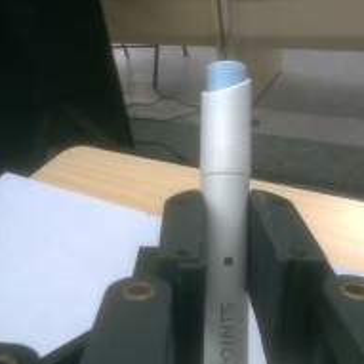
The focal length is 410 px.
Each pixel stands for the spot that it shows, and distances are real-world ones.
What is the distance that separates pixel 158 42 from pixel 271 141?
0.614 m

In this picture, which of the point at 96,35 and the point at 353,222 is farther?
the point at 96,35

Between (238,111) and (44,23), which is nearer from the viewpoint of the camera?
(238,111)

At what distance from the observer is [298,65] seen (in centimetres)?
215.0

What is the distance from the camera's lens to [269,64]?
6.394 ft

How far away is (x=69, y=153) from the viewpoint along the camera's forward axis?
1.696ft

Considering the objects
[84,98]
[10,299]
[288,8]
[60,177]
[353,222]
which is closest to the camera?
[10,299]

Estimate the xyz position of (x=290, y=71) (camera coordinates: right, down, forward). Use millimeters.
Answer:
(551, -558, 2107)

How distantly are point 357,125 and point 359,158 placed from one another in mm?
234

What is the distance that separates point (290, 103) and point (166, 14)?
0.657 m

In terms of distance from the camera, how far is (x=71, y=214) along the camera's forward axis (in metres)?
0.386

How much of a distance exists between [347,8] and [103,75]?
2.703ft

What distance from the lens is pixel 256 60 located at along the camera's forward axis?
179.4cm

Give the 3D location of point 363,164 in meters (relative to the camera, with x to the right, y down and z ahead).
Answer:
(0.632, -0.059, 1.434)

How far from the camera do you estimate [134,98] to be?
6.961 ft

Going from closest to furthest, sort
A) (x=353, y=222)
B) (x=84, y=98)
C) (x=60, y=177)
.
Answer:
(x=353, y=222), (x=60, y=177), (x=84, y=98)

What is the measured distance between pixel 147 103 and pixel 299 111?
734mm

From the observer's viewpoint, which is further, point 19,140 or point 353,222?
point 19,140

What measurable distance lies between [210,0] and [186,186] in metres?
1.200

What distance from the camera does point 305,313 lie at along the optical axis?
0.234 feet

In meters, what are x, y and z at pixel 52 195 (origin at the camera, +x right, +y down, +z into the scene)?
(-0.130, 0.014, 0.415)

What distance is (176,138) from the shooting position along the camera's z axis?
1.767 meters

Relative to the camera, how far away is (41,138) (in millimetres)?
1238
